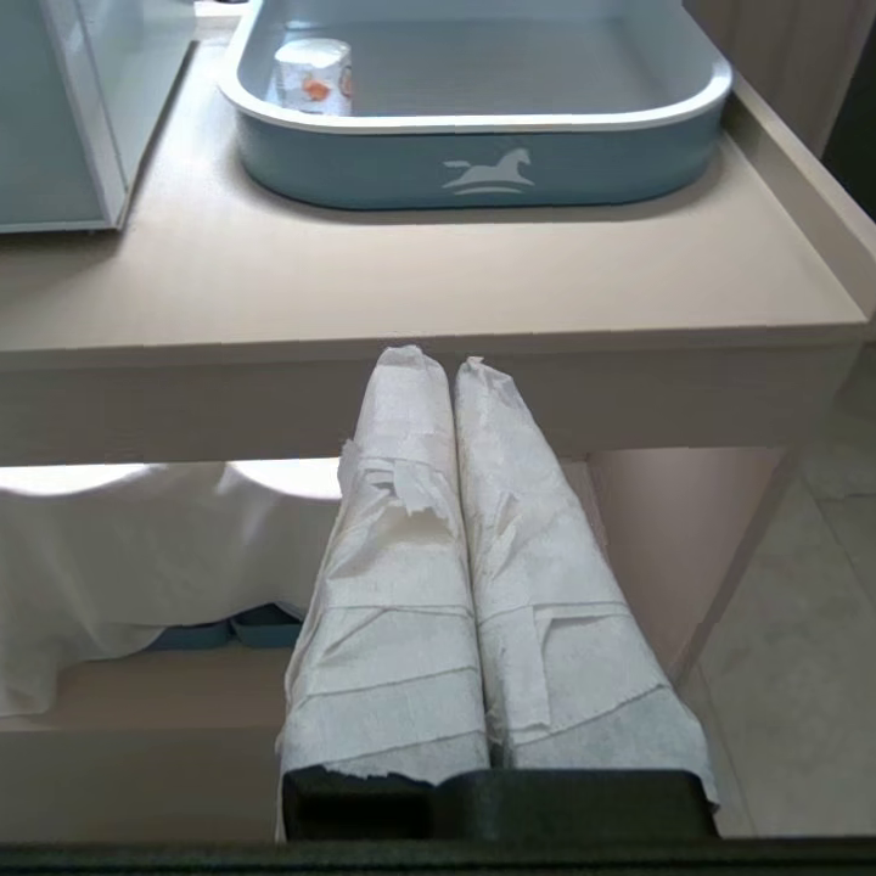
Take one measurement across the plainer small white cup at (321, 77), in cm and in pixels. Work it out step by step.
True size ≈ 5.0 cm
Edges: (275, 77), (351, 77)
Size in pixels = 351 - 275 = 76 px
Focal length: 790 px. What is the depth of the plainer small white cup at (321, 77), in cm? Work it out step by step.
Distance from the camera = focal length * true size / size in pixels = 790 * 5.0 / 76 = 52.0 cm
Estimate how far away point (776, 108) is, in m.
1.02
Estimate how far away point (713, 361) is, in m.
0.44
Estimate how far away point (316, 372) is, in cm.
43.3
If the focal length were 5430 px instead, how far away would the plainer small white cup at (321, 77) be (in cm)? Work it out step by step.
Distance from the camera = focal length * true size / size in pixels = 5430 * 5.0 / 76 = 357.2 cm
